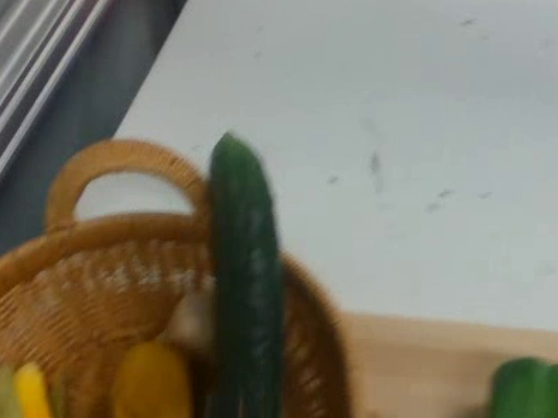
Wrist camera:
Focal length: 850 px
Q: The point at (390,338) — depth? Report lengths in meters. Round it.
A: 0.55 meters
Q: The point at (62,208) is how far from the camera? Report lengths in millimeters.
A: 522 millimeters
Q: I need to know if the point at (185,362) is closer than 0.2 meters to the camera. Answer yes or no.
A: No
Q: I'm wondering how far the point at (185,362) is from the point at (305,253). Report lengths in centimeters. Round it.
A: 14 centimeters
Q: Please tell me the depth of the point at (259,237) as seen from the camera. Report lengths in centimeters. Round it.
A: 47 centimeters
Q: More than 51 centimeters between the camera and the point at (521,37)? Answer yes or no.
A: Yes
